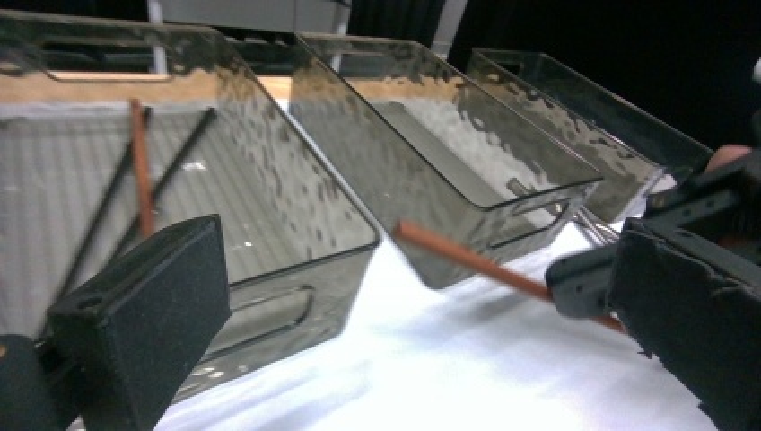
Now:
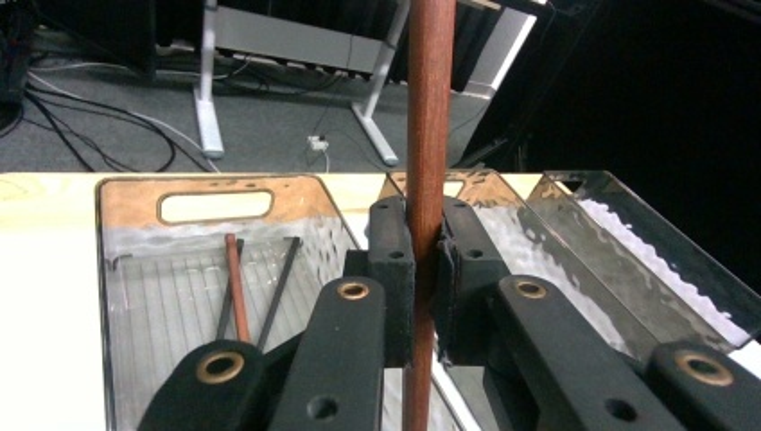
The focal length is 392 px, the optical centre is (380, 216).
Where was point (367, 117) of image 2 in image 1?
hidden
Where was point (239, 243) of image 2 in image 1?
[147, 110]
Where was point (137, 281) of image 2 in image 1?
[30, 137]
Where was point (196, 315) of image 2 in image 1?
[95, 163]
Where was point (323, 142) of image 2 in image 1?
hidden
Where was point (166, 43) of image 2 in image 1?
hidden
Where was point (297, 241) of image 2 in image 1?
[211, 112]
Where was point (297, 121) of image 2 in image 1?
hidden
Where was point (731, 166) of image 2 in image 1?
[684, 69]
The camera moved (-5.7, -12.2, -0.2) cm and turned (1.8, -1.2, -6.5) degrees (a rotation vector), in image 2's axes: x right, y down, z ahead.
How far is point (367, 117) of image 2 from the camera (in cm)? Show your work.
Match in image 1: hidden, so can't triangulate
Depth by eye ~ 190.7 cm
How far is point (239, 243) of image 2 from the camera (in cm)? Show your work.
Match in image 1: (147, 110)
Lens distortion: small
Corrected for the turn = (147, 110) rotated by (-1.8, 1.2, 6.5) degrees = (172, 100)
Parallax in y = 100 - 243 = -143 px
Pixels from centre = 100 - 216 = -116 px
Depth = (focal length * move down - pixels from centre * move ahead) / parallax = (392 * (-12.2) - (-116) * (-0.2)) / (-143) = (-4782.4 - 23.2) / (-143) = -4805.6 / (-143) = 33.6 cm
